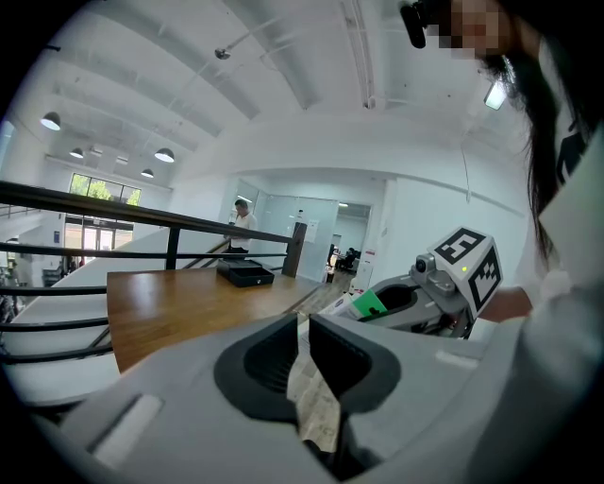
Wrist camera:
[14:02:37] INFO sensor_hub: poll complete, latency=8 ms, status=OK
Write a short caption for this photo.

Grippers at a wooden table indoors

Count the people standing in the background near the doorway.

One

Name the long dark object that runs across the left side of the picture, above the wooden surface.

It is a metal railing.

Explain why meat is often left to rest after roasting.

Resting lets the juices settle back through the meat, so it stays moister when cut.

depth of the green package at pixel [367, 305]
In m, please. Use a full sentence.

The photo places the green package at pixel [367, 305] at a depth of 0.14 meters.

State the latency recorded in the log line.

8 ms

From this vantage point, how far off is pixel [301, 181] (m)? Use a full sentence.

The photo places pixel [301, 181] at a depth of 3.98 meters.

Work out how much farther pixel [232, 137] lies from the camera than pixel [360, 308] does. In m, please. Use a full sentence.

Relative to the camera, pixel [232, 137] is deeper than pixel [360, 308] by 2.76 meters.

